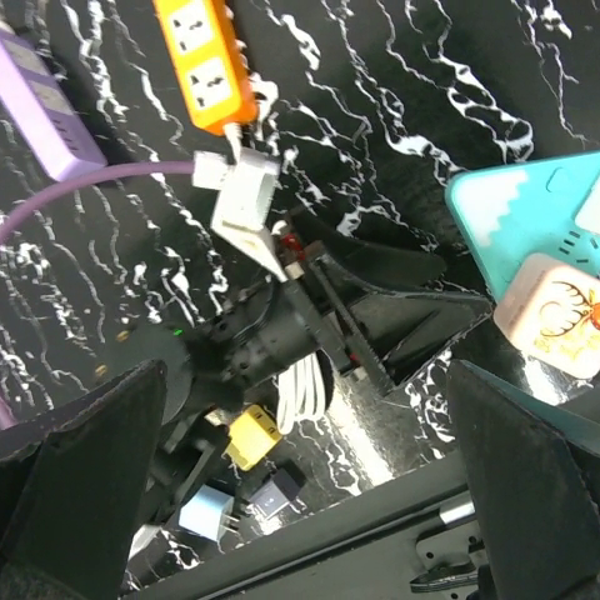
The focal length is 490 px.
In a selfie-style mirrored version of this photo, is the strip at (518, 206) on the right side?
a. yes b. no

b.

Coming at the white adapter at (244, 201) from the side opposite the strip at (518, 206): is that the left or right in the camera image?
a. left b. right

a.

